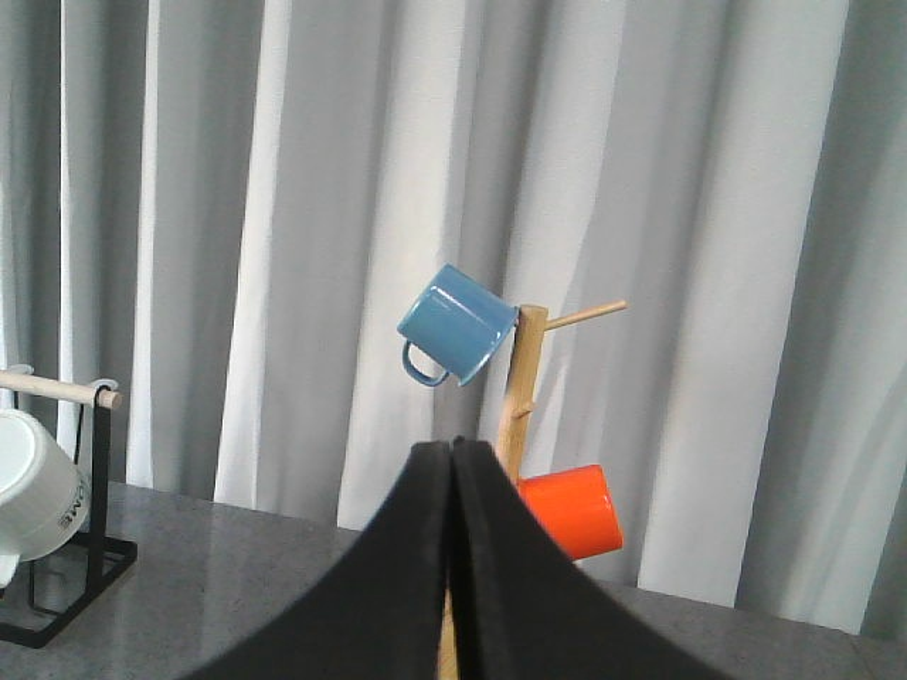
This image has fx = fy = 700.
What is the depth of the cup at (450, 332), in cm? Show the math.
Real size: about 6.8 cm
Opposite edges: (413, 305), (487, 359)
Size in pixels = sqrt((487 - 413)^2 + (359 - 305)^2) = 92 px
Distance from the camera = focal length * real size / size in pixels = 700 * 6.8 / 92 = 51.7 cm
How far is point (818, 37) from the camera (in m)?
0.58
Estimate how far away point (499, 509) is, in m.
0.09
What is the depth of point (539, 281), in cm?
66.1
